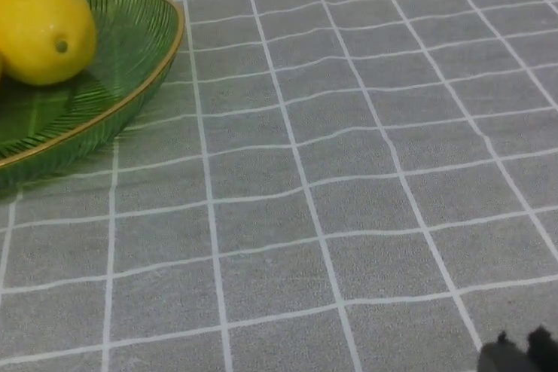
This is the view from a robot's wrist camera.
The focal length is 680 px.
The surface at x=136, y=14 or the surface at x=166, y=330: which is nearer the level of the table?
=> surface at x=166, y=330
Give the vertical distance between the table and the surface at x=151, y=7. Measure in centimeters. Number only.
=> 3.4
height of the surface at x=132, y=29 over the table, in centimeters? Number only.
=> 1.9
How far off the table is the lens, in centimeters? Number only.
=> 21.4
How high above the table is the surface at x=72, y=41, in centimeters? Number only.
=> 3.7
